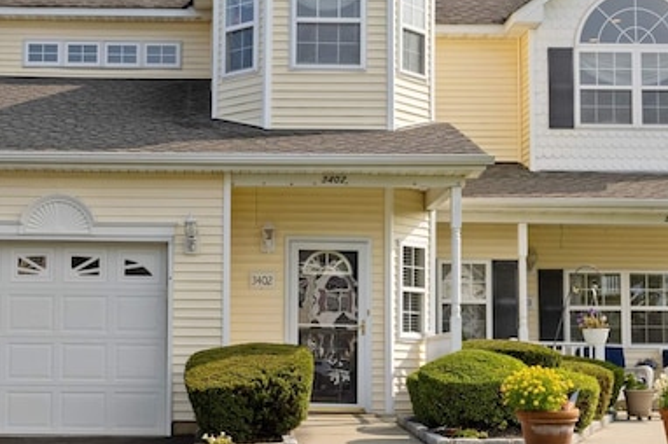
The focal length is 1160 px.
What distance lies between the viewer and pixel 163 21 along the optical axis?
19.0 m

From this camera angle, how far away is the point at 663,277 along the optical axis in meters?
19.1

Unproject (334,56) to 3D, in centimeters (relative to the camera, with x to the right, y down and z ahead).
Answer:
(1, -221, 1550)

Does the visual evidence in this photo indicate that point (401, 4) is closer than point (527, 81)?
Yes

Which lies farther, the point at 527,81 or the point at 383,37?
the point at 527,81

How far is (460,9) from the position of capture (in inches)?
756

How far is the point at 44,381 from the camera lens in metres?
14.1

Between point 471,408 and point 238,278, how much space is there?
4.25 meters

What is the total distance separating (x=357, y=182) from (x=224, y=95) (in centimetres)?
259

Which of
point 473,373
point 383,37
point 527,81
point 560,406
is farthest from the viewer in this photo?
point 527,81

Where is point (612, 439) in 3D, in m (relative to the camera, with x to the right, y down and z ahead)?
(3.06, 2.38, 12.70)

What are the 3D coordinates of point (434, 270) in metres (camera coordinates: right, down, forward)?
(1.41, 0.68, 16.31)

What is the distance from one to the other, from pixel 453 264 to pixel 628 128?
552cm

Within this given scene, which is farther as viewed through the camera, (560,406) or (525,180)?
(525,180)

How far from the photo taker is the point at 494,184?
17.7m

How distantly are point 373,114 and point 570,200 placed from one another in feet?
11.9

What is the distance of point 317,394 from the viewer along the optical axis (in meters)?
15.5

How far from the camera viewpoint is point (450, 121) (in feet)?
62.2

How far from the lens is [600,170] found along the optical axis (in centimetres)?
1836

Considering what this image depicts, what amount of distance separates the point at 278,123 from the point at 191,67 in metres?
4.14

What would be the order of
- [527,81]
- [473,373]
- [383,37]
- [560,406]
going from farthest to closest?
1. [527,81]
2. [383,37]
3. [473,373]
4. [560,406]

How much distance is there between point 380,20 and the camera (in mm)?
15497

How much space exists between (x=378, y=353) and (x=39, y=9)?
8.29 metres
